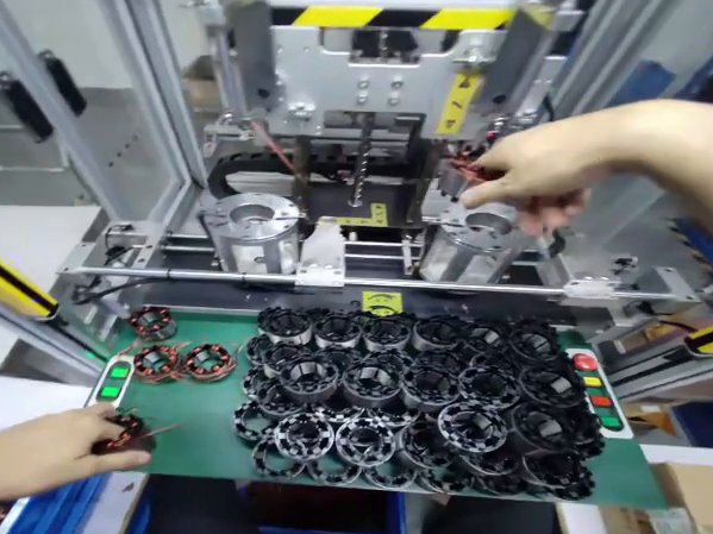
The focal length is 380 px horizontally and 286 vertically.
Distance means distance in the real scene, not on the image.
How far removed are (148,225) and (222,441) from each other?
19.28 inches

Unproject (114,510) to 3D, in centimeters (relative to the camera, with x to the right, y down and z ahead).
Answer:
(-38.2, 51.1, 48.0)

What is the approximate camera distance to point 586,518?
58.1 centimetres

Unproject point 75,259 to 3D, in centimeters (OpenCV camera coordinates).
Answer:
(-35.5, -1.3, 44.3)

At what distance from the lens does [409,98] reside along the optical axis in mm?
590

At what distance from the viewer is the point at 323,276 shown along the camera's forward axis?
44.3 centimetres

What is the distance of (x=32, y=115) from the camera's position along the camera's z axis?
0.54 meters

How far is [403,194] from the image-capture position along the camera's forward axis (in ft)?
3.23

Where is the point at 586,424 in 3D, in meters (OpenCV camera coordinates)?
(0.246, 0.228, 0.413)

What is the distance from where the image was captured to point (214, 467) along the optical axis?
1.286 feet

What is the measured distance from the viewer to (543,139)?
0.973 ft

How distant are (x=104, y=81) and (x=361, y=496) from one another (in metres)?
1.68

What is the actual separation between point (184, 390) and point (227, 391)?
5.8cm

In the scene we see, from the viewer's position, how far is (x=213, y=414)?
43.0 cm

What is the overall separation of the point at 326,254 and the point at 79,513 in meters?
0.60

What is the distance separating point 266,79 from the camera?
53.9 centimetres
